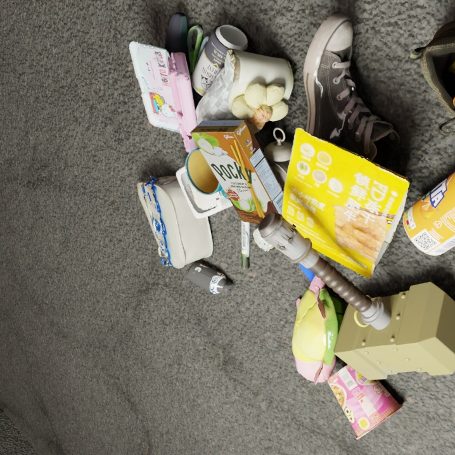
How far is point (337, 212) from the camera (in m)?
0.77
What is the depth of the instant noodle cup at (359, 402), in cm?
101.1
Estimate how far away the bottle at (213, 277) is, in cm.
121.2
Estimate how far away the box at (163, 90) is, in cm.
102.6
